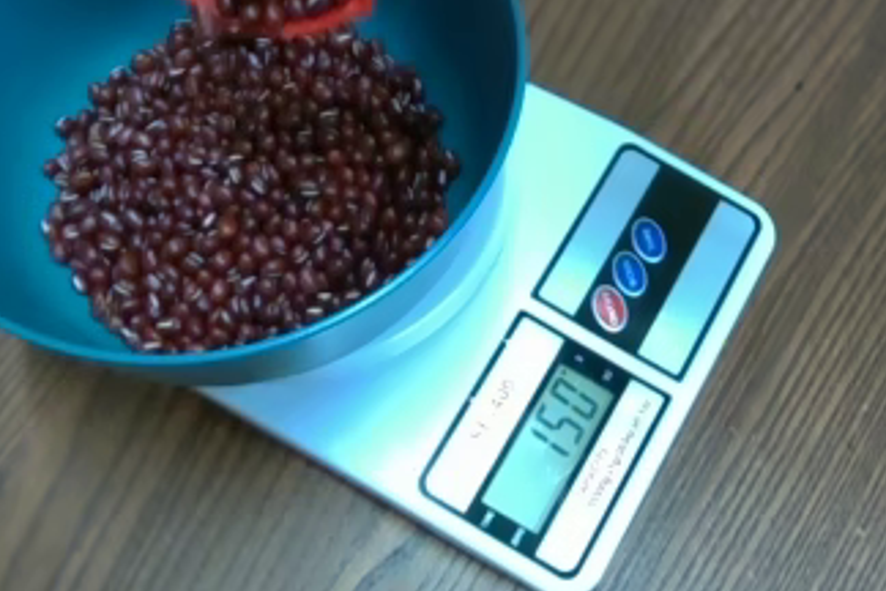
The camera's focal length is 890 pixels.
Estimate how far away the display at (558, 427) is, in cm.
28.2
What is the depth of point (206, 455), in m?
0.30
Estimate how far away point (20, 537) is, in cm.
28.9
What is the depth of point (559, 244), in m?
0.29
